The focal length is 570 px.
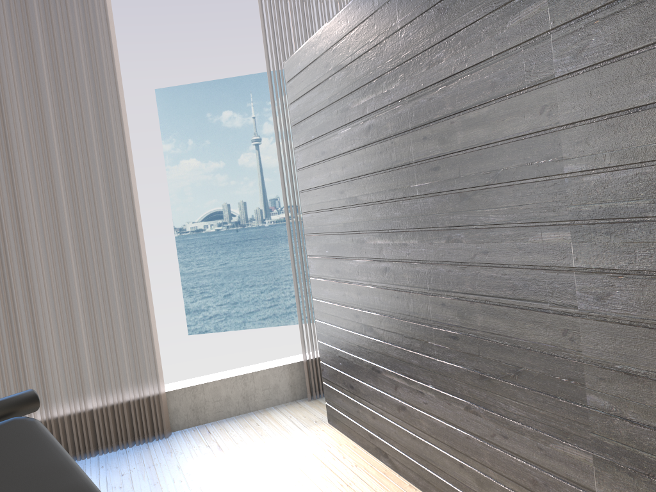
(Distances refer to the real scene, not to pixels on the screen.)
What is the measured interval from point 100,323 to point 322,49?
202 cm

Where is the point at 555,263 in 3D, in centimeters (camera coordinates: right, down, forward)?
(63, 5, 158)

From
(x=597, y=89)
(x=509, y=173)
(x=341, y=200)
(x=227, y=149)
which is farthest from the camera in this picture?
(x=227, y=149)

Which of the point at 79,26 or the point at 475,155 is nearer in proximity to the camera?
the point at 475,155

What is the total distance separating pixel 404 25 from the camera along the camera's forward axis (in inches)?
83.1

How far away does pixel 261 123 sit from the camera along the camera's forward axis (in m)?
32.8

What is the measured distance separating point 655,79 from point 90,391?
3183 mm

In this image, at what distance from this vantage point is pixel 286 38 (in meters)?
3.77

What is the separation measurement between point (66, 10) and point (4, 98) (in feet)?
2.06

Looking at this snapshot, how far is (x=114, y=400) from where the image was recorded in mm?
3359

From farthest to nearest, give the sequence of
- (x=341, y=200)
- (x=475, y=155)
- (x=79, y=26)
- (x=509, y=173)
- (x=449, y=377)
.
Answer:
1. (x=79, y=26)
2. (x=341, y=200)
3. (x=449, y=377)
4. (x=475, y=155)
5. (x=509, y=173)

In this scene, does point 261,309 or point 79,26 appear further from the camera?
point 261,309

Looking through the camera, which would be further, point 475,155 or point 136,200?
point 136,200

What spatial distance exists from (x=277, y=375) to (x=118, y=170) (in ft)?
5.49

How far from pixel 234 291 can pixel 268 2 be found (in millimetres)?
30640

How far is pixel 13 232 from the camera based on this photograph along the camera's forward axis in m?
3.15

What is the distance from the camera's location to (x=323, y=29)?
274cm

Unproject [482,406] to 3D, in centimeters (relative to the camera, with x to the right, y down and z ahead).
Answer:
(54, 56, 199)

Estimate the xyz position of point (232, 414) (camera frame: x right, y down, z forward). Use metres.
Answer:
(-0.62, 1.11, 3.72)

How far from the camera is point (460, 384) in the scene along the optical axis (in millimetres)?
2082

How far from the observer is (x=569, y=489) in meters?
1.65

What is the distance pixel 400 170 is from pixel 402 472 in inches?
54.2

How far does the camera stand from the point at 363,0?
2.35m
